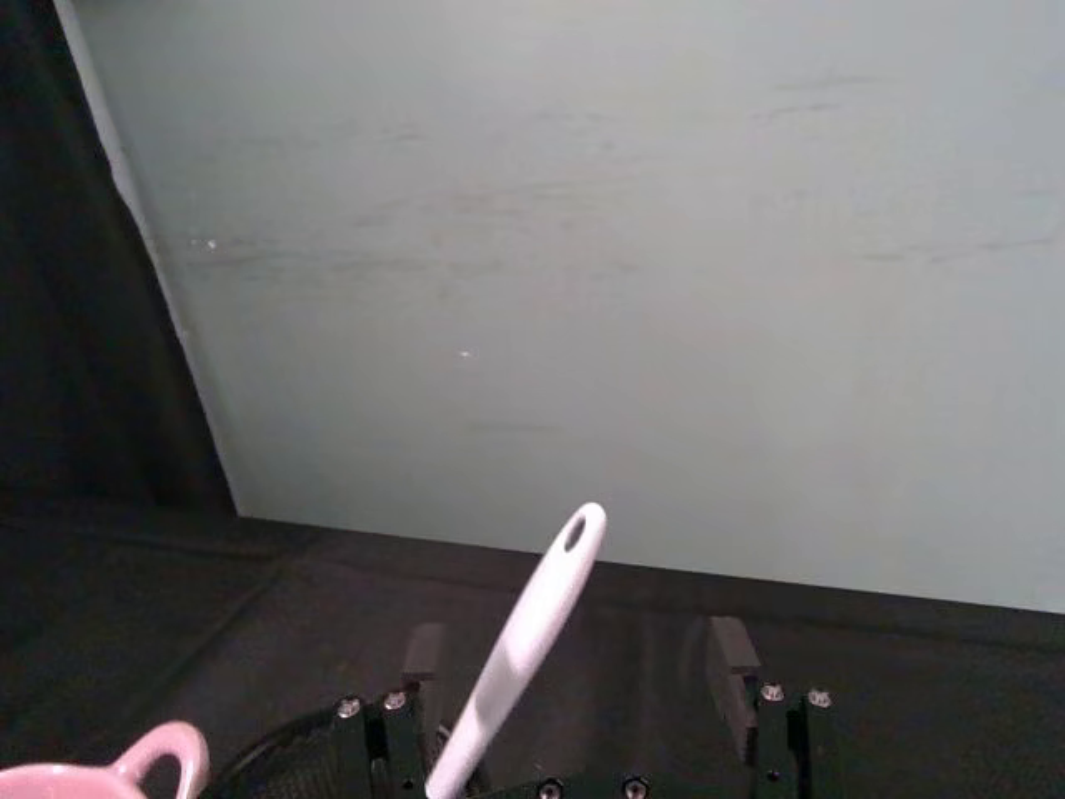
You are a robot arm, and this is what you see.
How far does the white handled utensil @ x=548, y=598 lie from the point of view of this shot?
17 cm
